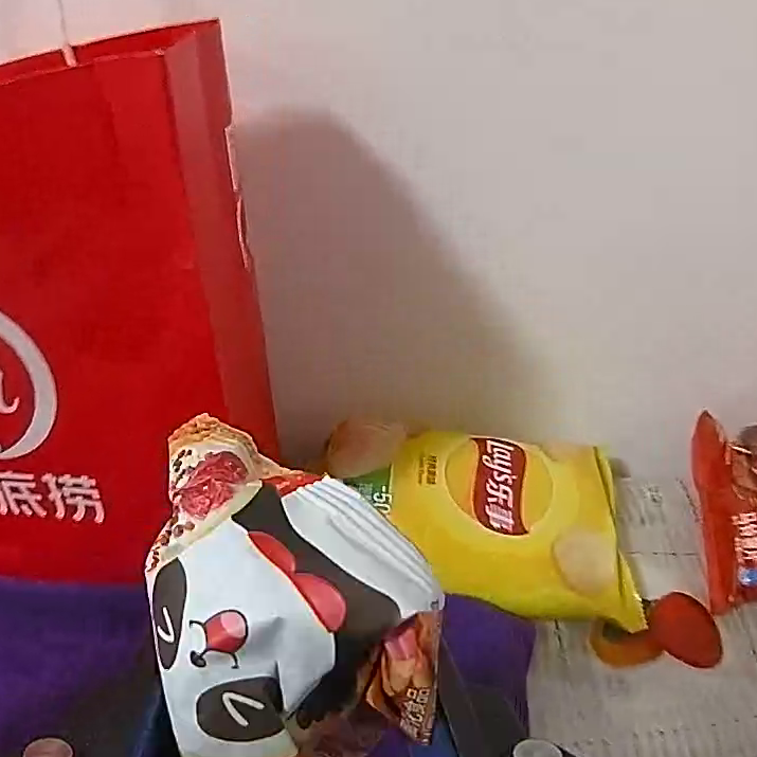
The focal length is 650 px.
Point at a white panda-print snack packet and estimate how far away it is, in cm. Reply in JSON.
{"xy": [293, 613], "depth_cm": 8.6}
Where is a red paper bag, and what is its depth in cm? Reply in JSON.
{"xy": [5, 283], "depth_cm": 21.4}
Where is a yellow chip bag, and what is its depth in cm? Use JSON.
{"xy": [511, 522], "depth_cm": 32.2}
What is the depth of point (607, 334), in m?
0.349
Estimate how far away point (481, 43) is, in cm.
25.6
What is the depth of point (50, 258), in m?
0.205
